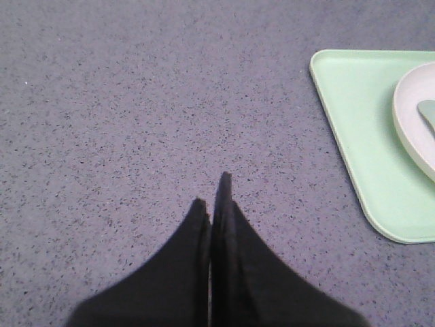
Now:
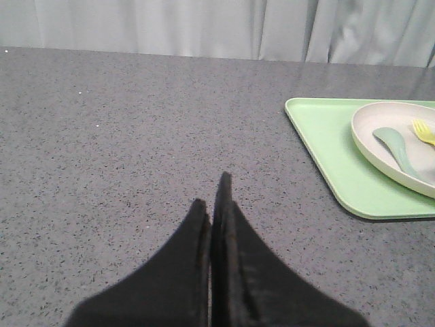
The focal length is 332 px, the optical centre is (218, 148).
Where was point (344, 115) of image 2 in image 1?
[385, 76]
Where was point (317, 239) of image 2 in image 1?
[336, 272]
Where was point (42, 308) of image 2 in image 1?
out of view
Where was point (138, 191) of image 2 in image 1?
[122, 202]
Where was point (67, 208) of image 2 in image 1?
[36, 229]
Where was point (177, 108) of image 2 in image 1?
[173, 66]
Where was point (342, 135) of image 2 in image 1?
[378, 109]
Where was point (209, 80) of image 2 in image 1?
[215, 16]
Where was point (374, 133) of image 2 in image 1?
[418, 108]
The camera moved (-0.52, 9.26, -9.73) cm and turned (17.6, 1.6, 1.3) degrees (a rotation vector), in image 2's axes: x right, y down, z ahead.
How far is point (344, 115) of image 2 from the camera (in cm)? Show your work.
In image 1: (385, 76)
Lens distortion: small
With the camera's turn undone = (385, 76) rotated by (-17.6, -1.6, -1.3) degrees = (370, 176)
Disparity in y = 176 − 115 = 61 px
Pixels from centre = 176 − 148 = 28 px
Depth = (focal length × move down − pixels from centre × move ahead) ÷ disparity = (332 × 9.26 − 28 × (-9.73)) ÷ 61 = (3074.32 − (-272.44)) ÷ 61 = 3346.76 ÷ 61 = 54.9 cm
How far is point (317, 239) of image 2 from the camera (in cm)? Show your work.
In image 1: (336, 272)
Lens distortion: small
With the camera's turn undone = (336, 272) rotated by (-17.6, -1.6, -1.3) degrees = (351, 402)
Disparity in y = 402 − 239 = 163 px
Pixels from centre = 402 − 148 = 254 px
Depth = (focal length × move down − pixels from centre × move ahead) ÷ disparity = (332 × 9.26 − 254 × (-9.73)) ÷ 163 = (3074.32 − (-2471.42)) ÷ 163 = 5545.74 ÷ 163 = 34.0 cm
